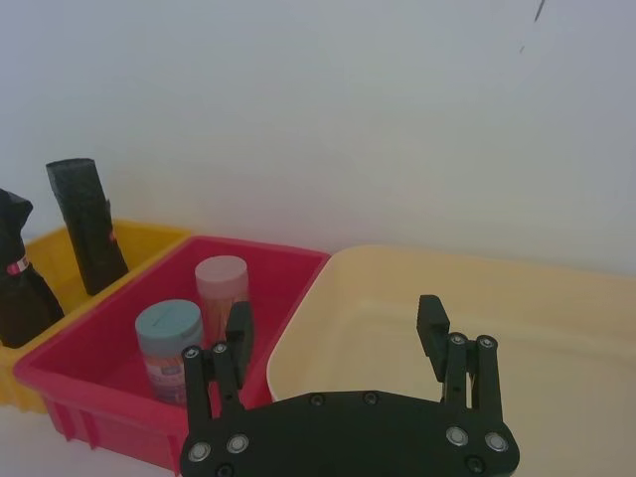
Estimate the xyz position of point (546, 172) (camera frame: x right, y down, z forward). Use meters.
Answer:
(0.230, -0.067, 0.394)

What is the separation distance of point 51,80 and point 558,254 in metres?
0.658

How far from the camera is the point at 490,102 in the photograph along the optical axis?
0.381 meters

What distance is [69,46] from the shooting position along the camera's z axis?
1.555ft

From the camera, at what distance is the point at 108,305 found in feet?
1.146

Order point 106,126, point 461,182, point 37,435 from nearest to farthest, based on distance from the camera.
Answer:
point 37,435
point 461,182
point 106,126

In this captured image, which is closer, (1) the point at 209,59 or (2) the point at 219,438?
(2) the point at 219,438

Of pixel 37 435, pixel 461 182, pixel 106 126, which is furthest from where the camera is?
pixel 106 126

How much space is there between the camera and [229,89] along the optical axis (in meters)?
0.445

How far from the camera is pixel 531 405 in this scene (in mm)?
331

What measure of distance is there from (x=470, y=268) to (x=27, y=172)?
0.643 metres

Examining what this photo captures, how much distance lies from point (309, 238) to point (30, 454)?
0.335m

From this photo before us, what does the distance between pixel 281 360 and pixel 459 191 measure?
268mm

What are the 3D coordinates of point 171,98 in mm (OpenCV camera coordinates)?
(-179, -169, 468)

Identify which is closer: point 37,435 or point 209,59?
point 37,435

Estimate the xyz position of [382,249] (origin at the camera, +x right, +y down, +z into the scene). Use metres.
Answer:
(0.070, 0.013, 0.441)

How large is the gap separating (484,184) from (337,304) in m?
0.204

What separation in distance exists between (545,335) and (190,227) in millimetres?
453

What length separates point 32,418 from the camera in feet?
1.051

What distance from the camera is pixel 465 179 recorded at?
0.420m

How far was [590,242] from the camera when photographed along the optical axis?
0.410 meters

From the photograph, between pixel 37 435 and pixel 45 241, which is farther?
pixel 45 241

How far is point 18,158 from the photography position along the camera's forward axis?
0.580 m
